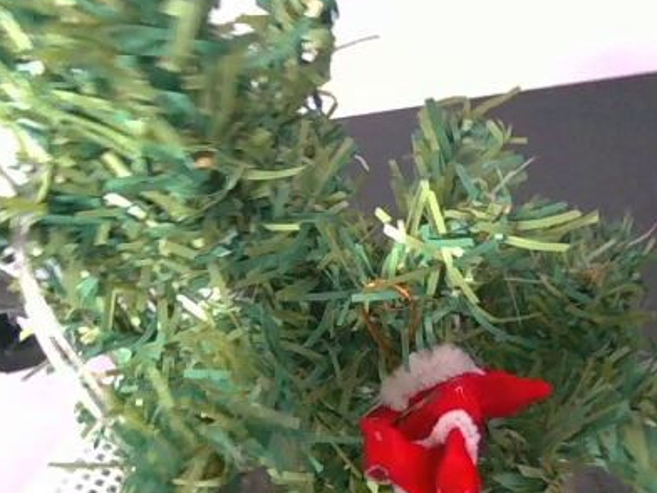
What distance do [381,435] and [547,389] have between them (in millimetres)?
35

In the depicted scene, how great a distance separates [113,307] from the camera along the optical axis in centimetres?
12.9

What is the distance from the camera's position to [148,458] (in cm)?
11.0

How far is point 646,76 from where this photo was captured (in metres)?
0.59

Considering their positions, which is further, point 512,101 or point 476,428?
point 512,101

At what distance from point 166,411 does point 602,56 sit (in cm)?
60.9

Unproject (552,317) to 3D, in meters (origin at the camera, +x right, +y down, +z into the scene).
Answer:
(0.051, 0.016, 0.145)

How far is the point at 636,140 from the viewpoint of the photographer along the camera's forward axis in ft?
1.82

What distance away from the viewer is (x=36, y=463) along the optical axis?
2.556ft

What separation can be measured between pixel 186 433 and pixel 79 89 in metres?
0.06

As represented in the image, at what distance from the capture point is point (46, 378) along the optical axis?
31.10 inches

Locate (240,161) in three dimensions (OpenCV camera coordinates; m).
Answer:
(-0.014, -0.014, 0.109)

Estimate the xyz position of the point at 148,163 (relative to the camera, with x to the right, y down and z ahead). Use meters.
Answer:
(-0.029, -0.013, 0.111)

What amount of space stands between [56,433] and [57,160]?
2.523 feet

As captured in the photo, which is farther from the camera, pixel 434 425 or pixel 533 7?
pixel 533 7

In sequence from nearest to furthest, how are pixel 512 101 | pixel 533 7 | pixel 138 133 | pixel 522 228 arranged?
pixel 138 133 < pixel 522 228 < pixel 533 7 < pixel 512 101

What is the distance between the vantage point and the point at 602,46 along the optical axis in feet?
1.96

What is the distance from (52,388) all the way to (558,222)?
78.3 cm

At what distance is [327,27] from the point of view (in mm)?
113

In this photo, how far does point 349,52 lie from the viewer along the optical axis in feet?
2.50

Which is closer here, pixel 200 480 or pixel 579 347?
pixel 200 480

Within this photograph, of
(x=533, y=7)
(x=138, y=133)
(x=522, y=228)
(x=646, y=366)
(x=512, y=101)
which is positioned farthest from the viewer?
(x=512, y=101)

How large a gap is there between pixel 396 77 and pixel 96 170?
0.69 m
